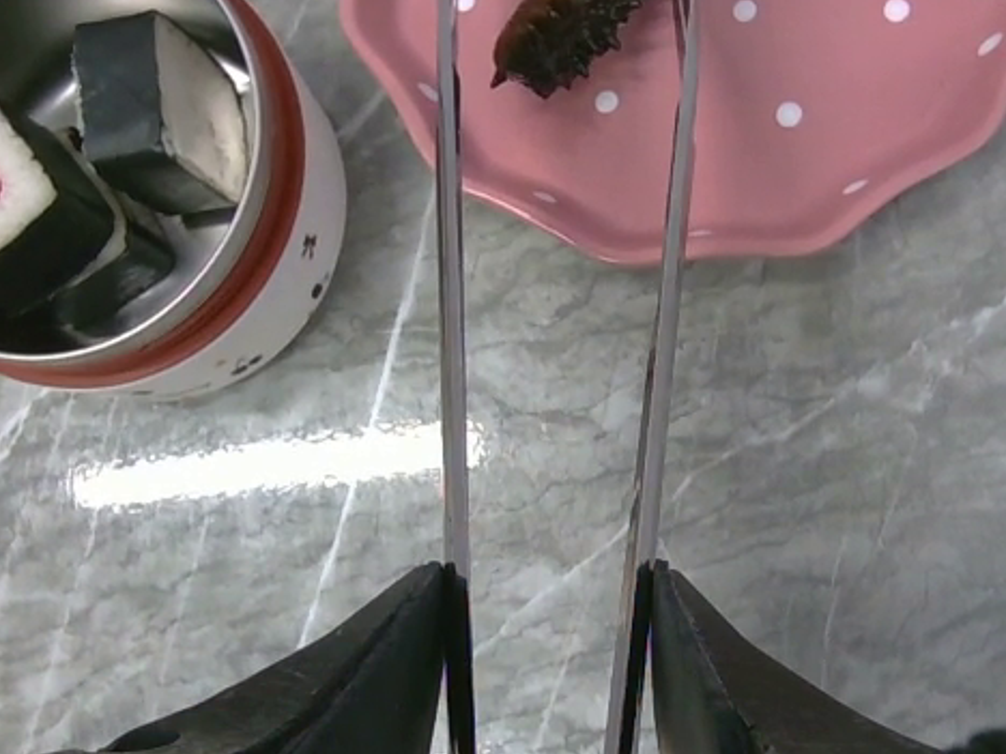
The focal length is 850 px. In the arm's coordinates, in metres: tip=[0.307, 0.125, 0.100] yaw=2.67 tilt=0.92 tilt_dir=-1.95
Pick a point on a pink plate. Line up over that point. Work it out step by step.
Pink plate: at (852, 84)
Spot straight below the gripper: (596, 562)
Gap right in the image ≈ 0.071 m
Gap up in the image ≈ 0.132 m
Image right, in the arm's axes = (cos(yaw), sin(yaw)) = (cos(2.67), sin(2.67)) = (-0.891, 0.454)
Image up, in the arm's axes = (-sin(yaw), cos(yaw)) = (-0.454, -0.891)
Move = gap right · image right + gap up · image up = 0.071 · (-0.891, 0.454) + 0.132 · (-0.454, -0.891) = (-0.123, -0.085) m
New position = tip + move = (0.307, 0.125) + (-0.123, -0.085) = (0.184, 0.040) m
Length of the move = √((-0.123)² + (-0.085)²) = 0.150 m
Lined up already (within 0.02 m)? 0.150 ≥ 0.02, so no
